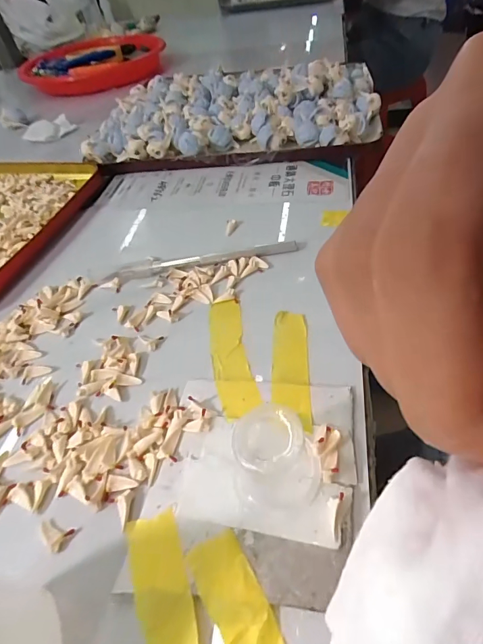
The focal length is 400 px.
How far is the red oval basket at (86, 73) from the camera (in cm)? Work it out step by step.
Edge pixels: (18, 77), (166, 45)
True span across the view ≈ 23.9 cm
Span in the image = √((166 − 18)² + (77 − 45)²) = 151 px
Distance = focal length × true span ÷ span in the image = 400 × 23.9 ÷ 151 = 63.3 cm
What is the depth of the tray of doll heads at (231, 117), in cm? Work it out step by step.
Edge pixels: (80, 145), (379, 117)
True span across the view ≈ 33.4 cm
Span in the image = √((379 − 80)² + (145 − 117)²) = 300 px
Distance = focal length × true span ÷ span in the image = 400 × 33.4 ÷ 300 = 44.5 cm
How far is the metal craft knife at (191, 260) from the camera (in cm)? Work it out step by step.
Edge pixels: (103, 278), (304, 244)
True span across the view ≈ 14.7 cm
Span in the image = √((304 − 103)² + (278 − 244)²) = 204 px
Distance = focal length × true span ÷ span in the image = 400 × 14.7 ÷ 204 = 28.8 cm
